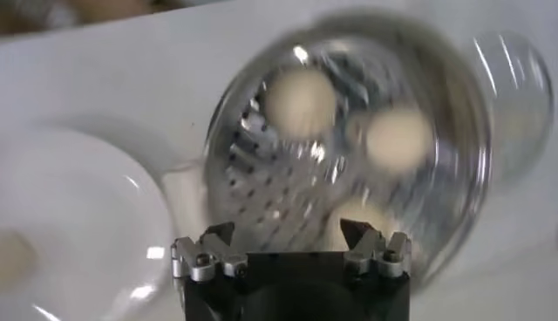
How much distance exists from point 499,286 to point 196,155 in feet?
2.22

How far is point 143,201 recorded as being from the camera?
43.8cm

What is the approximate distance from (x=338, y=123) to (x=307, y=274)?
216 mm

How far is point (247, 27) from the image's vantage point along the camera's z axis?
16.66 inches

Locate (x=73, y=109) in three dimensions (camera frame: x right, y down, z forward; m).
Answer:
(-0.293, -0.080, 0.402)

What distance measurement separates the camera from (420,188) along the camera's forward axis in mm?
368

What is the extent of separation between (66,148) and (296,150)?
329mm

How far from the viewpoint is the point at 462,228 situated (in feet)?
1.04

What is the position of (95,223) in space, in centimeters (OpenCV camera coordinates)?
(-28.4, 8.9, 43.6)

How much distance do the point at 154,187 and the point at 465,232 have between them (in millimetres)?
414

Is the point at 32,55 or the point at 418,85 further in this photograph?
the point at 32,55

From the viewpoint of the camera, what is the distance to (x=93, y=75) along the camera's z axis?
1.307 feet

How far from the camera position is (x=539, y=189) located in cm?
59.5

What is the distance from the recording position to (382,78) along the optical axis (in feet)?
1.06

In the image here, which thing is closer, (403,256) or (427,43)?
(403,256)

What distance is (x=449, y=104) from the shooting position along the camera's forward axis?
1.025ft

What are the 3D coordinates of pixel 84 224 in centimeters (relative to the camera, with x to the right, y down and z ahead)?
(-30.0, 9.0, 43.4)

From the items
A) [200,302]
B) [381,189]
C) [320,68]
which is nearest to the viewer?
[200,302]

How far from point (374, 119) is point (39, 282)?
54.7 centimetres

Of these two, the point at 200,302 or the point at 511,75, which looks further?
the point at 511,75

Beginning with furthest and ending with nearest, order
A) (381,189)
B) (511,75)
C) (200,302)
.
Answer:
(511,75)
(381,189)
(200,302)

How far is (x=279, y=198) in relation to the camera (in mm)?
338

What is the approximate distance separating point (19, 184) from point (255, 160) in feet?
1.16
